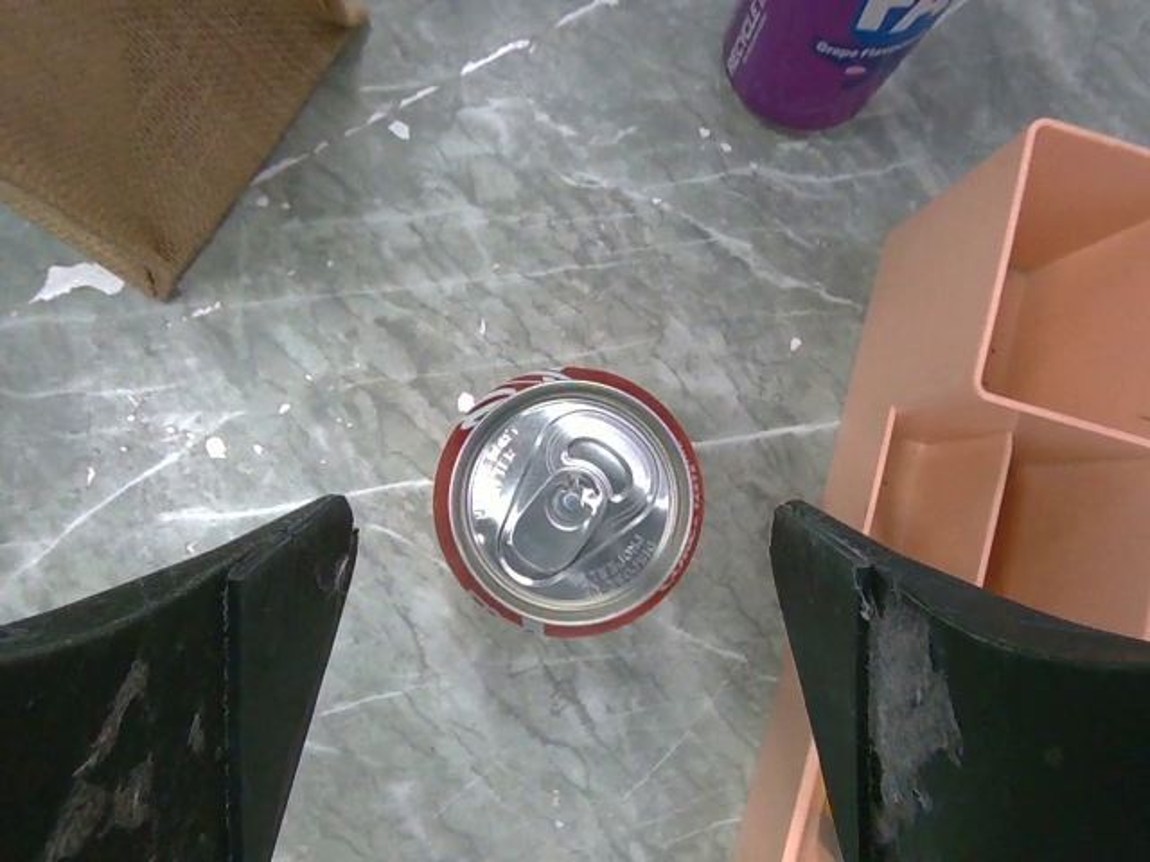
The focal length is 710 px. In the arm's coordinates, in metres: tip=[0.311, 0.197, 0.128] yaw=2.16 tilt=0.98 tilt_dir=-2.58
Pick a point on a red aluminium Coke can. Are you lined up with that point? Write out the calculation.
Red aluminium Coke can: at (568, 480)
Where the gripper would land if it went straight down: (573, 505)
Error right in the picture ≈ -0.001 m
Error up in the picture ≈ 0.006 m
Picture right, in the arm's axes = (cos(yaw), sin(yaw)) = (cos(2.16), sin(2.16)) = (-0.556, 0.831)
Picture up, in the arm's axes = (-sin(yaw), cos(yaw)) = (-0.831, -0.556)
Move = error right × picture right + error up × picture up = -0.001 × (-0.556, 0.831) + 0.006 × (-0.831, -0.556) = (-0.004, -0.004) m
Goal = tip + move = (0.311, 0.197) + (-0.004, -0.004) = (0.307, 0.193) m
Length of the move = √((-0.004)² + (-0.004)²) = 0.006 m
Lined up (within 0.02 m)? 0.006 < 0.02, so yes
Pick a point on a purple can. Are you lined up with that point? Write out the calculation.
Purple can: at (809, 61)
Where the gripper would land if it went straight down: (573, 505)
Error right in the picture ≈ 0.081 m
Error up in the picture ≈ 0.149 m
Picture right, in the arm's axes = (cos(yaw), sin(yaw)) = (cos(2.16), sin(2.16)) = (-0.556, 0.831)
Picture up, in the arm's axes = (-sin(yaw), cos(yaw)) = (-0.831, -0.556)
Move = error right × picture right + error up × picture up = 0.081 × (-0.556, 0.831) + 0.149 × (-0.831, -0.556) = (-0.169, -0.016) m
Goal = tip + move = (0.311, 0.197) + (-0.169, -0.016) = (0.142, 0.181) m
Length of the move = √((-0.169)² + (-0.016)²) = 0.170 m
Lined up (within 0.02 m)? 0.170 ≥ 0.02, so no
